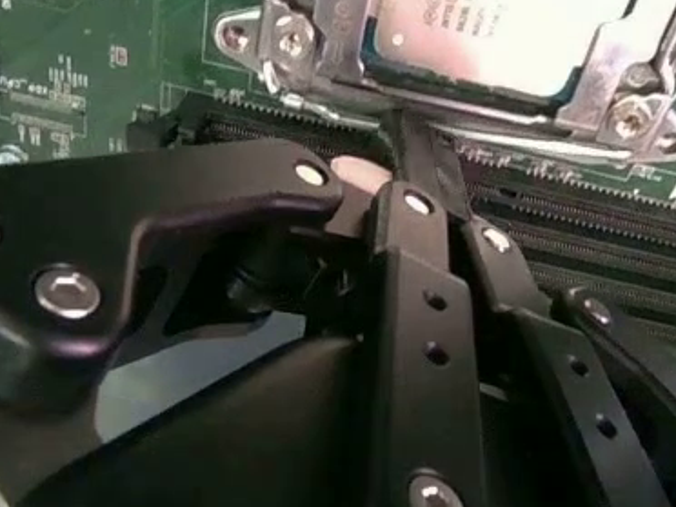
the spot at (675, 464) compared to the spot at (382, 491), nearer	The spot at (382, 491).
the spot at (244, 95) camera distance	15.8 centimetres.
the spot at (604, 498) distance from lens	7.4 centimetres.
the spot at (489, 0) distance from lens	12.8 centimetres.
the spot at (477, 166) depth	16.0 centimetres.
the spot at (489, 0) → the spot at (382, 491) length	9.6 centimetres.
measured depth of the spot at (471, 462)	7.1 centimetres.
